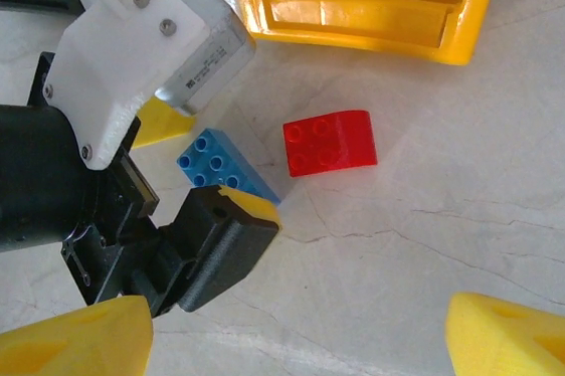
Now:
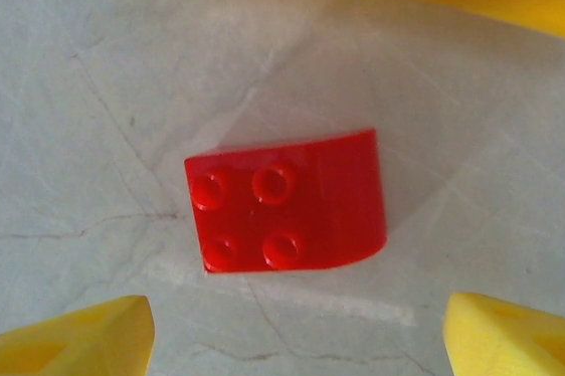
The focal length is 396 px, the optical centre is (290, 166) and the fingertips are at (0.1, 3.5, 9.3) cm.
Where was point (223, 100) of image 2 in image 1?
[298, 105]
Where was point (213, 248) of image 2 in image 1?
[295, 160]
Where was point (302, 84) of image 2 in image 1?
[335, 95]
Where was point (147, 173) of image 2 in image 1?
[260, 144]
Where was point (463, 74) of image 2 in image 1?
[406, 86]
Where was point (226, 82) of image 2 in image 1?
[300, 97]
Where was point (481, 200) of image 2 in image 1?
[420, 141]
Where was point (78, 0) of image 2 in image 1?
[233, 67]
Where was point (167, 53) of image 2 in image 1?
[273, 86]
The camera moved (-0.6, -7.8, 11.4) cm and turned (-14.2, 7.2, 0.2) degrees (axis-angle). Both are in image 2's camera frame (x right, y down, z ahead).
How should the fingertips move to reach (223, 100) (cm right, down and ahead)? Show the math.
Match in image 1: (298, 105)
Lens distortion: small
Corrected for the turn = (298, 105) rotated by (14.2, -7.2, -0.2) degrees = (246, -2)
Disparity in y = -2 - 100 = -102 px
Pixels from centre = -2 - 166 = -168 px
Depth = (focal length · move down - pixels from centre · move ahead) / disparity = (396 · (-7.8) - (-168) · 11.4) / (-102) = (-3088.8 - (-1915.2)) / (-102) = -1173.6 / (-102) = 11.5 cm
Right of the camera = (x - centre x) · depth / focal length = (223 - 290) · 11.5 / 396 = -1.9 cm
Down from the camera = (y - centre y) · depth / focal length = (100 - 166) · 11.5 / 396 = -1.9 cm
Offset = (right, down, depth) - fingertips = (-1.9, -1.9, 11.5) - (0.1, 3.5, 9.3) = (-2.0, -5.4, 2.2) cm
Is that point where the fingertips would close? no
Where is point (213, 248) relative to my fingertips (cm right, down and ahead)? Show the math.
Match in image 1: (295, 160)
Lens distortion: small
Corrected for the turn = (295, 160) rotated by (14.2, -7.2, -0.2) degrees = (244, 59)
Disparity in y = 59 - 248 = -189 px
Pixels from centre = 59 - 166 = -107 px
Depth = (focal length · move down - pixels from centre · move ahead) / disparity = (396 · (-7.8) - (-107) · 11.4) / (-189) = (-3088.8 - (-1219.8)) / (-189) = -1869 / (-189) = 9.9 cm
Right of the camera = (x - centre x) · depth / focal length = (213 - 290) · 9.9 / 396 = -1.9 cm
Down from the camera = (y - centre y) · depth / focal length = (248 - 166) · 9.9 / 396 = 2.1 cm
Offset = (right, down, depth) - fingertips = (-1.9, 2.1, 9.9) - (0.1, 3.5, 9.3) = (-2.0, -1.4, 0.6) cm
Is that point where the fingertips would close? maybe
